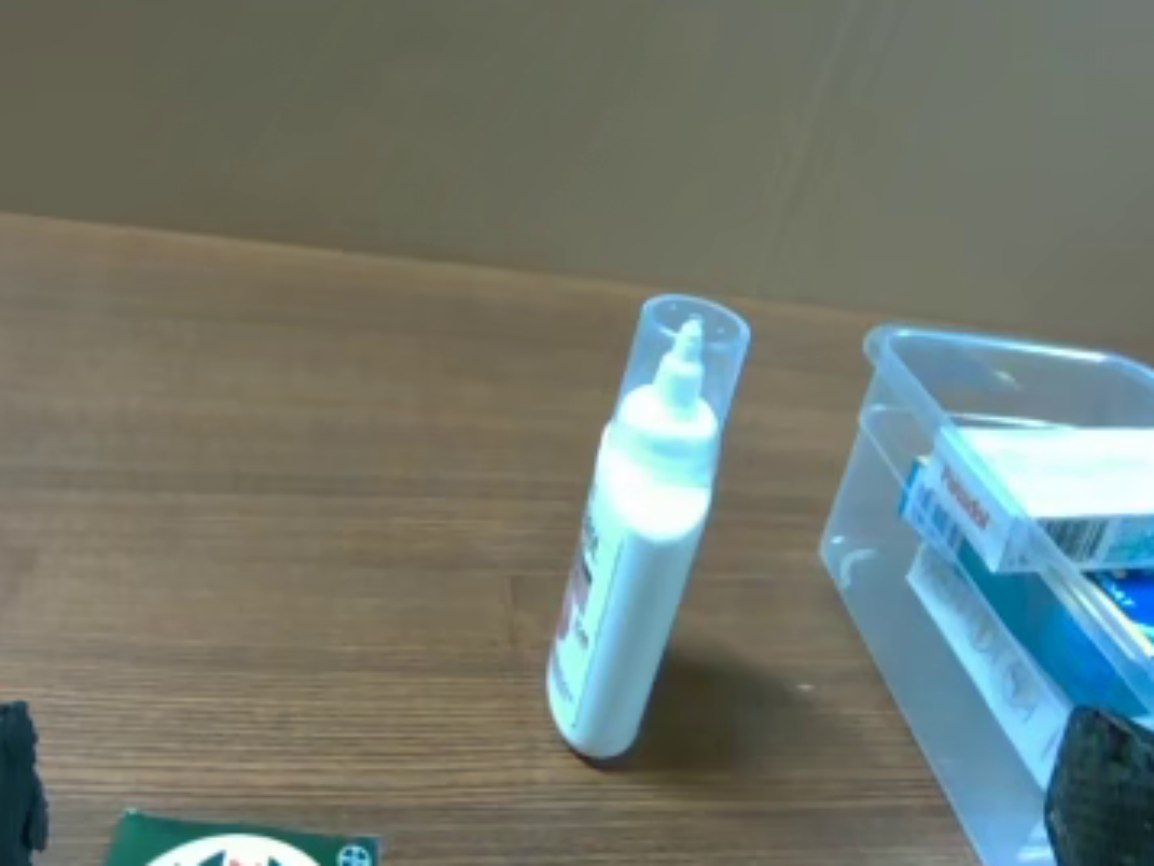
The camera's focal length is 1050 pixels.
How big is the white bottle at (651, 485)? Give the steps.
True size ≈ 13.8 cm
Edges: (587, 753), (697, 298)
Size in the image = √((697 − 587)² + (753 − 298)²) = 468 px
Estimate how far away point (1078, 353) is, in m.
0.409
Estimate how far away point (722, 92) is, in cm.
58.1
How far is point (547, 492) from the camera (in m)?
0.430
